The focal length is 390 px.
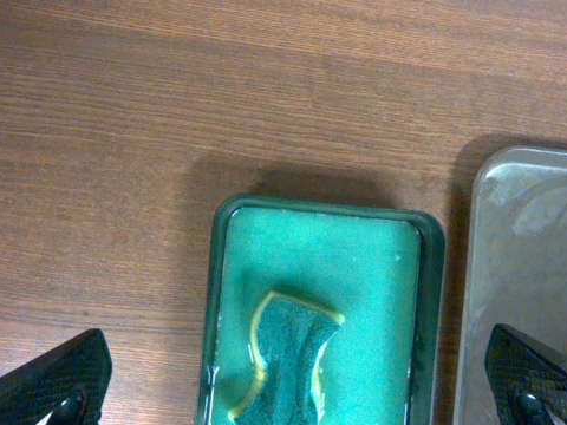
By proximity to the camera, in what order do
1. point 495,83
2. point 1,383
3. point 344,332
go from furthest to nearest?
point 495,83, point 344,332, point 1,383

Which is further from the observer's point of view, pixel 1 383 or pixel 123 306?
pixel 123 306

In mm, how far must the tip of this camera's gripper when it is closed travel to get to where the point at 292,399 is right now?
247

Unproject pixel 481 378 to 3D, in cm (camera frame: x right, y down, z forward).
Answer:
(18.2, 15.3, 34.2)

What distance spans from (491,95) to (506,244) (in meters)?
0.145

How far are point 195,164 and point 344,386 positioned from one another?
238 mm

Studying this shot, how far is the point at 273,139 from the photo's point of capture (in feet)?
1.158

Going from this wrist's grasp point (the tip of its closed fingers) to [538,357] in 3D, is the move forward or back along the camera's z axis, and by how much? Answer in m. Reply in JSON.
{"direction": "back", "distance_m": 0.020}

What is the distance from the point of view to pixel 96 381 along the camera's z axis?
9.2 cm

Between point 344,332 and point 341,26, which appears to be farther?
point 341,26

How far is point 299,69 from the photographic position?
1.173 ft

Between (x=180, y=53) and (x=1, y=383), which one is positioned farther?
(x=180, y=53)

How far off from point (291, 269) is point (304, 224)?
0.136ft

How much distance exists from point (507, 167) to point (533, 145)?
3.5 centimetres

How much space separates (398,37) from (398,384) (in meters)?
0.323

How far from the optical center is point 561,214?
1.159 ft

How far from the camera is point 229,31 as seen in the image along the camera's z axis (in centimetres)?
35.8

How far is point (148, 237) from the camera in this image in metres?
0.344

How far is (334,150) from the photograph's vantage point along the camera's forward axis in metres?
0.353

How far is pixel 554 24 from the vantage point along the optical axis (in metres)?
0.366

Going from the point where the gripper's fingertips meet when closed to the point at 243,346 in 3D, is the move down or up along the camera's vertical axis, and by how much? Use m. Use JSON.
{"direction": "down", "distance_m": 0.083}

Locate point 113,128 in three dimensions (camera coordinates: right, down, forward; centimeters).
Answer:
(-15.2, -7.6, 35.0)

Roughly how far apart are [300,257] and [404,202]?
11.0cm

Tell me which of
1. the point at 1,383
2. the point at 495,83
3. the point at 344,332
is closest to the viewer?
the point at 1,383

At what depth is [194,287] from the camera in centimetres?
34.3

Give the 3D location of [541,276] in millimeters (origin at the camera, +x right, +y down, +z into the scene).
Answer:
(245, 61, 349)

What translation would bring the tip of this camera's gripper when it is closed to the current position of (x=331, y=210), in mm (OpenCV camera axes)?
(39, -36, 242)
